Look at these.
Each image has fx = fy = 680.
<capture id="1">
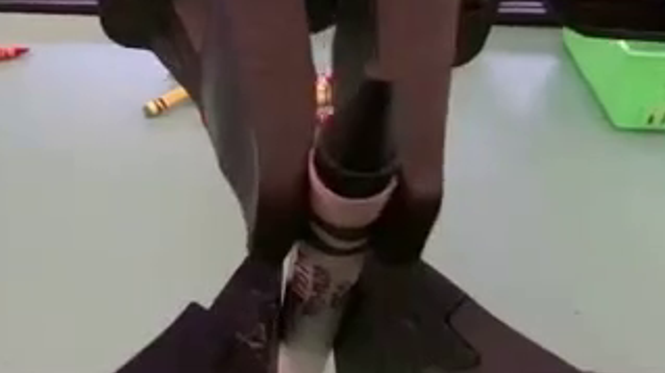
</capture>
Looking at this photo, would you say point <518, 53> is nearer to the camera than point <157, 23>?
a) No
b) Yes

a)

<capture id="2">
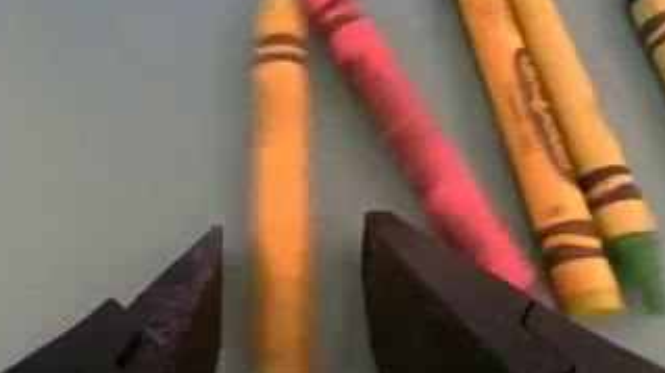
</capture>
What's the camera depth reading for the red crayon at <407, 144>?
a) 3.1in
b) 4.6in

b)

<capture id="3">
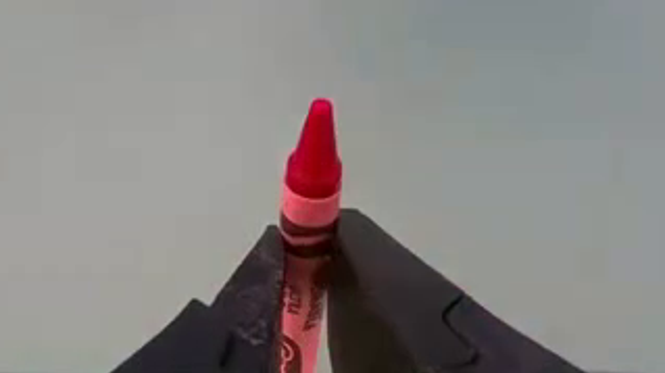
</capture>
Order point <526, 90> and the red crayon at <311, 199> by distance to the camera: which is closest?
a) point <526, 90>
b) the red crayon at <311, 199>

b)

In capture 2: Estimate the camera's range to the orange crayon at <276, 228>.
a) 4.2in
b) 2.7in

a)

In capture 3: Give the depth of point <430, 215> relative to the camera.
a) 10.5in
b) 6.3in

a)

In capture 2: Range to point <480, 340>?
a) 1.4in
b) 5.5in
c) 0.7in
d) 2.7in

d)

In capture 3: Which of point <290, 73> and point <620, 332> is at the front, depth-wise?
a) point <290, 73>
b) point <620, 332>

b)

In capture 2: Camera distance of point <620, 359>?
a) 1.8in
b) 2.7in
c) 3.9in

b)

